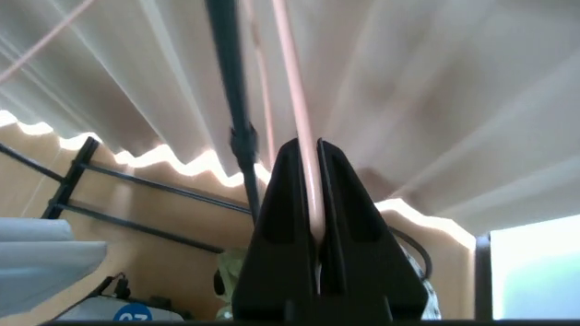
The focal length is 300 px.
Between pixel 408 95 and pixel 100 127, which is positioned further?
pixel 100 127

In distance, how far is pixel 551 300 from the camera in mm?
802

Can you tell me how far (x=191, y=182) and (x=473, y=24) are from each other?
92.0cm

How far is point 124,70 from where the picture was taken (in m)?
0.601

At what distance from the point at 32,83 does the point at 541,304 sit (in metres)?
1.455

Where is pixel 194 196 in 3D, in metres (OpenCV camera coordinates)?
(-0.334, 0.119, 1.049)

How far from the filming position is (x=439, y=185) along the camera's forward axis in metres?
0.860

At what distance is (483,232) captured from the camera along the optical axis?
1.042m

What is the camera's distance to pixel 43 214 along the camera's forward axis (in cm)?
99.9

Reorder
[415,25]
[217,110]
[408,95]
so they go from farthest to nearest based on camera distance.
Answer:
[217,110] → [408,95] → [415,25]

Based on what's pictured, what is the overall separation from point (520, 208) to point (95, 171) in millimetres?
1340

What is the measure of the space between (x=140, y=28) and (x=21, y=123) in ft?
2.833

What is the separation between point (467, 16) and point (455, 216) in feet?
2.535

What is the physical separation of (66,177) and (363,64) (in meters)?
1.056

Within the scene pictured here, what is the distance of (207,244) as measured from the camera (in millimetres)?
1005

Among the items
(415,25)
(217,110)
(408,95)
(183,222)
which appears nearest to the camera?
(415,25)

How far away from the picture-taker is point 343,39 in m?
0.495

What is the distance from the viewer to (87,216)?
100.1 cm

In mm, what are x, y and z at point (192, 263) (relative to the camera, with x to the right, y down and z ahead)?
(-320, 333, 985)

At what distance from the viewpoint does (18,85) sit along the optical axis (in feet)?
2.422

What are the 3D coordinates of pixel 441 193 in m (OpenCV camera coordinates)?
(0.453, 0.093, 0.898)

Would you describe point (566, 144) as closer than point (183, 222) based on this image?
Yes

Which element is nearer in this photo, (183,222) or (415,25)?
(415,25)
